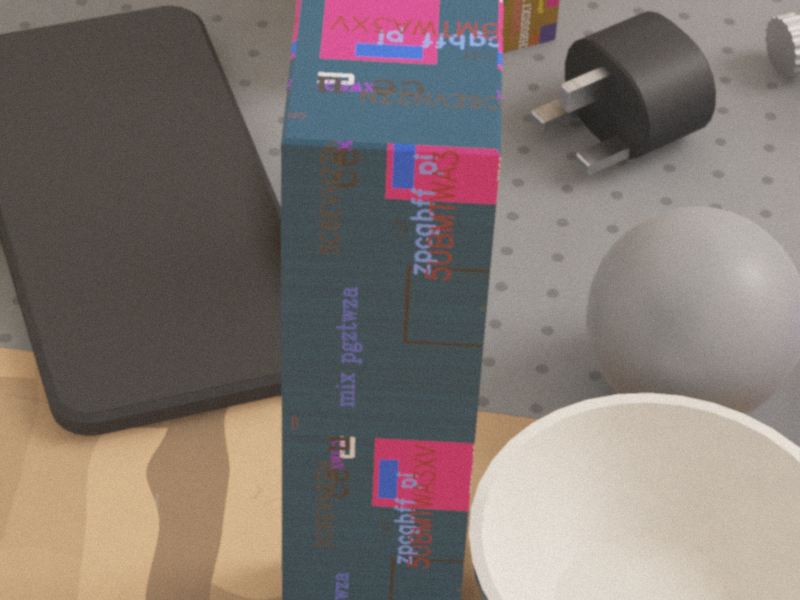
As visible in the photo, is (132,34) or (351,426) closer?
(351,426)

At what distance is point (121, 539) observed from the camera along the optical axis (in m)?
0.573

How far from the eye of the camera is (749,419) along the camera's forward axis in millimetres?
564

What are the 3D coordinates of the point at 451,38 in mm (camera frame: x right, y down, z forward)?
(10, -49, 429)

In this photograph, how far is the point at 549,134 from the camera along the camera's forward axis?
685mm

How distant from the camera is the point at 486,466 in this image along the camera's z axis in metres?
0.594

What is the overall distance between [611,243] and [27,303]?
16.5 cm

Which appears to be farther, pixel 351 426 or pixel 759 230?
pixel 759 230

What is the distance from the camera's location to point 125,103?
675 millimetres

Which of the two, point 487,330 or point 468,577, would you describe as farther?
point 487,330

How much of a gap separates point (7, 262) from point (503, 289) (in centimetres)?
13.8

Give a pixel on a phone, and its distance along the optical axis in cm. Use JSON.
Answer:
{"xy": [136, 222], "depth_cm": 64.0}

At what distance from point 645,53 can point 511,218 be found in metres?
0.061

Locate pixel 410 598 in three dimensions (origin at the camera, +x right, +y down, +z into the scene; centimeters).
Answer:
(0.2, 6.5, 50.2)

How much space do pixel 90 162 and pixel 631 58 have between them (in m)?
0.158

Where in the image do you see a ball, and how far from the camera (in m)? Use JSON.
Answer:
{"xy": [696, 310], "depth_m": 0.566}

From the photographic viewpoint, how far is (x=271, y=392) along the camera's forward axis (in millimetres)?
604

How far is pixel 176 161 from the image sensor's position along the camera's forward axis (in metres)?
0.659

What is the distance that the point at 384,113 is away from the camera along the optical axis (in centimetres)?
41.4
